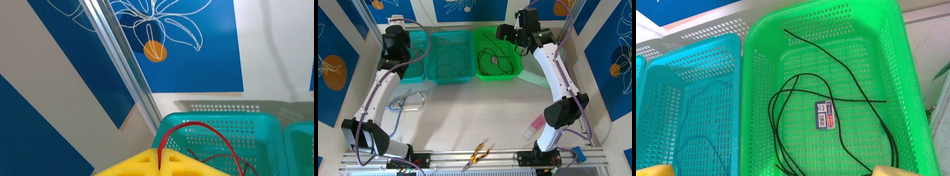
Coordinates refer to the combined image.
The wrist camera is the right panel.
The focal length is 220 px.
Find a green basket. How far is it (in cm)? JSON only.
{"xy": [827, 14], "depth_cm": 39.8}
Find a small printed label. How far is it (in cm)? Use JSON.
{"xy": [824, 115], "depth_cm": 40.9}
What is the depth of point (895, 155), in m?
0.337
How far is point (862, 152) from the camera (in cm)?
36.4
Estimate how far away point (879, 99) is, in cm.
37.6
